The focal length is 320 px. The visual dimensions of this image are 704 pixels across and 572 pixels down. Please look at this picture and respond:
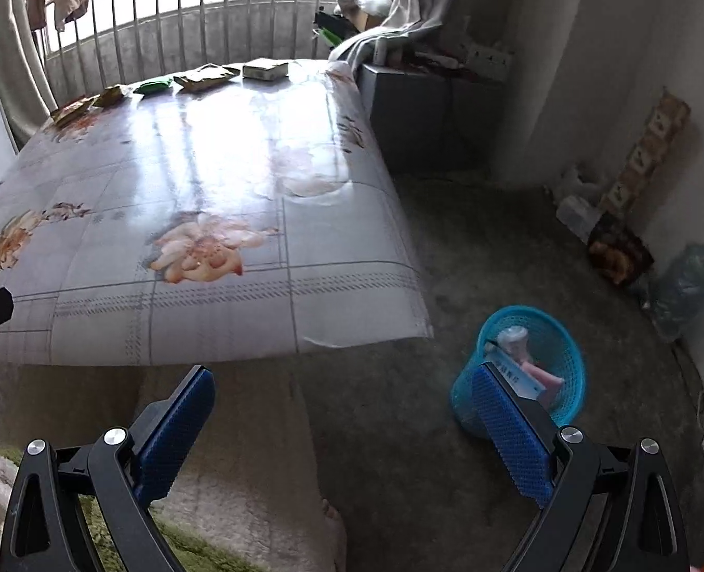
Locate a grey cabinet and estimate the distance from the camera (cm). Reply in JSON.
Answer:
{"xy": [420, 111], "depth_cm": 93.3}

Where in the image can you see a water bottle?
(685, 283)

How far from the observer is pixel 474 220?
1.044m

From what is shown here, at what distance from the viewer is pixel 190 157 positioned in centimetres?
31.1

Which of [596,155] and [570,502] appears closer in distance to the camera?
[570,502]

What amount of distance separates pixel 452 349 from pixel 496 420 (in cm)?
69.1

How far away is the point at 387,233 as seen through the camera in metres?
0.266

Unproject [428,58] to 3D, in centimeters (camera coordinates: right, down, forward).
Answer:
(27.1, -79.2, 88.7)

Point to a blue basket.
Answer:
[534,366]

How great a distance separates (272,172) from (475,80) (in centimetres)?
101.4

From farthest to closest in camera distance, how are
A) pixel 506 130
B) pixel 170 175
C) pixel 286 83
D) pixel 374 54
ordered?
1. pixel 506 130
2. pixel 374 54
3. pixel 286 83
4. pixel 170 175

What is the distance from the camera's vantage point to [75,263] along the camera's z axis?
0.685 ft

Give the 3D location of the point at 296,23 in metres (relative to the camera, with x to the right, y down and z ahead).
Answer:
(-0.364, -1.780, 1.598)

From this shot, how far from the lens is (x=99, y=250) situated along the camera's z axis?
221mm

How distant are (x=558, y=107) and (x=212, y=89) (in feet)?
4.039

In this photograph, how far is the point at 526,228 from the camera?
1075 mm

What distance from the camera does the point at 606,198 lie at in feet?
3.469

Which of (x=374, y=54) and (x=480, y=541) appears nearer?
(x=480, y=541)

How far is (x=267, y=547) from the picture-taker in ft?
0.601

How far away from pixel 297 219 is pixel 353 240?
0.169ft
